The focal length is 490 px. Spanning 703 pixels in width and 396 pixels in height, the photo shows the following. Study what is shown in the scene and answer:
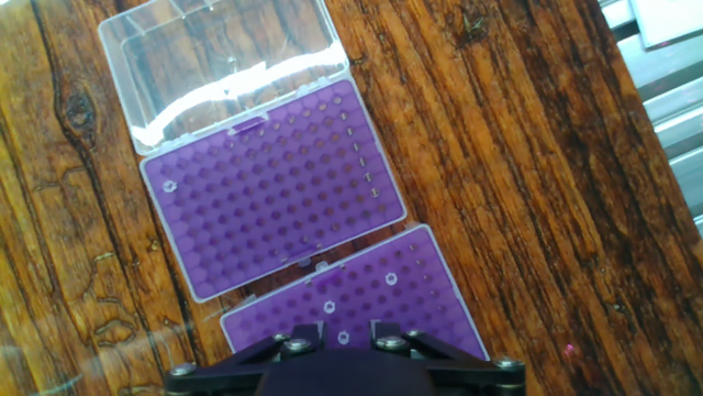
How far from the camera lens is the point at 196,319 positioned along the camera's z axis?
1.020 ft

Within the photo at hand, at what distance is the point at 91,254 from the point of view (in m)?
0.311

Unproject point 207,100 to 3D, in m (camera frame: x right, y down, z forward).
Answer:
(-0.092, -0.057, 0.308)

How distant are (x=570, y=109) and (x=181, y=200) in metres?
0.234

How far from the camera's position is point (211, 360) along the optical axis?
0.310 m

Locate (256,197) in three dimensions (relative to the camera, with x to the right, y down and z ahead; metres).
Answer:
(-0.052, 0.002, 0.263)

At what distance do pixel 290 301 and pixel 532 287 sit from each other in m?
0.150

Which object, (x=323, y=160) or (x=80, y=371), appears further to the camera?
(x=80, y=371)

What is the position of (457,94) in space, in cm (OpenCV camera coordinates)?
(6.3, -6.1, 30.7)

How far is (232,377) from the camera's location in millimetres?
112

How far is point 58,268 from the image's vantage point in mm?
311

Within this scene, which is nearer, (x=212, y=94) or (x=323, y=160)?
(x=323, y=160)

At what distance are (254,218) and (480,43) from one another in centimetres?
17.3

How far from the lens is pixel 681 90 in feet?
0.998

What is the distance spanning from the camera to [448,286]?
10.31 inches

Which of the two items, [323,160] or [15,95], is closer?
[323,160]

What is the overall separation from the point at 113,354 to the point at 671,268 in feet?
1.143

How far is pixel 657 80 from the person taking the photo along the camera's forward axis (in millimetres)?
304

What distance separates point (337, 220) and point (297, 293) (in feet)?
0.143

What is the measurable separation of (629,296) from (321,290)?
0.192 metres

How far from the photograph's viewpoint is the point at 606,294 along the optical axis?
1.002ft
